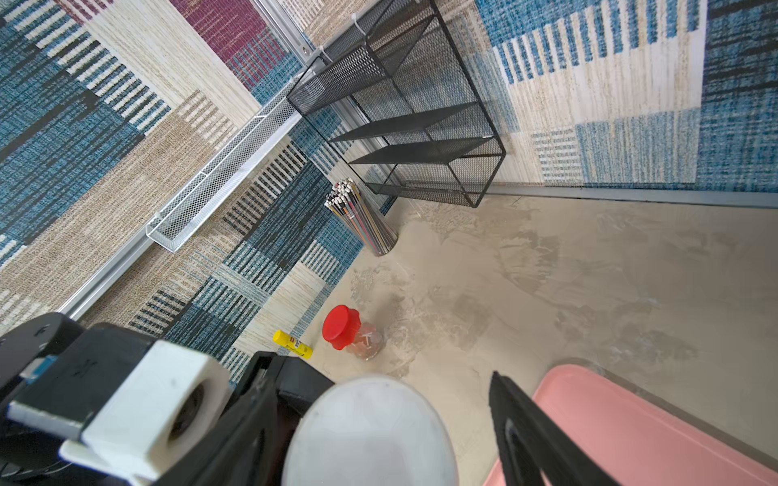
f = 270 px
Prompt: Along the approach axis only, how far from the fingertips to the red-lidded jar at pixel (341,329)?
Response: 29.6 cm.

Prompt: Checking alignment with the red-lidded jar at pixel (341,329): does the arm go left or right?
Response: Left.

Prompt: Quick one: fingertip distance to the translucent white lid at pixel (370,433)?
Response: 1.3 cm.

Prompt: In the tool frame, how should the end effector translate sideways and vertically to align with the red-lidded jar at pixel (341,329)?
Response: 7.8 cm left, then 25.1 cm down.

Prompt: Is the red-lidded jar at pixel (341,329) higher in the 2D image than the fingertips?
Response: Yes.

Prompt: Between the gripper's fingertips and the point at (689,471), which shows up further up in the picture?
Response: The gripper's fingertips.

